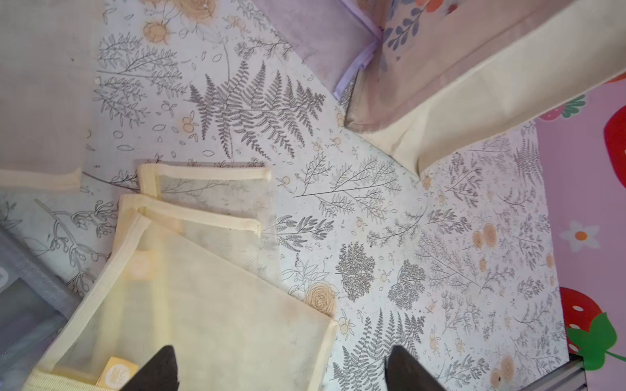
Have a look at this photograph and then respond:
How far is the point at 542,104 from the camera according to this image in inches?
11.06

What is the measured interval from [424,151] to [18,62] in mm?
410

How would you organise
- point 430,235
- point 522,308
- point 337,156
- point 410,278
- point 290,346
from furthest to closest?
point 522,308
point 430,235
point 410,278
point 337,156
point 290,346

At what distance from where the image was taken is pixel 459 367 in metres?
0.389

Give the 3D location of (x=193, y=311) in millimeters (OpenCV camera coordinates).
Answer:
(-102, 92, 213)

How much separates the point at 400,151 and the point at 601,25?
18.3 centimetres

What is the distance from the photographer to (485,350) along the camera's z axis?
16.90 inches

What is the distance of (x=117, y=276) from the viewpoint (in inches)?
7.40

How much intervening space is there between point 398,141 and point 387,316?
0.671 ft

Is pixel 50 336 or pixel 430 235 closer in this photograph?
pixel 50 336

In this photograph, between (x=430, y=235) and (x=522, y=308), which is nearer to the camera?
(x=430, y=235)

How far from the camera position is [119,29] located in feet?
0.712

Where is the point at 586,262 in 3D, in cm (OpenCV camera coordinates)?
(55.2, 12.9, 59.8)

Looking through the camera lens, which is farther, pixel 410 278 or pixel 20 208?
pixel 410 278

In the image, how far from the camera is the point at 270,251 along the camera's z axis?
0.853ft

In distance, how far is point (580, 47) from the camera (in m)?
0.249

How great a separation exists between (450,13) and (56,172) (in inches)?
13.69

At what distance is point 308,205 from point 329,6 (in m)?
0.246

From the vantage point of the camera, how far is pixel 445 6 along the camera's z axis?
26.1cm

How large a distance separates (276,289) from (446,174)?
324mm

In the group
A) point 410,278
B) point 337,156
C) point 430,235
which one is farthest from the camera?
point 430,235

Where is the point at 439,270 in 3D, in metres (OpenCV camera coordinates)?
(0.177, 0.102, 0.396)

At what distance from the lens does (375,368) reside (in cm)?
31.0
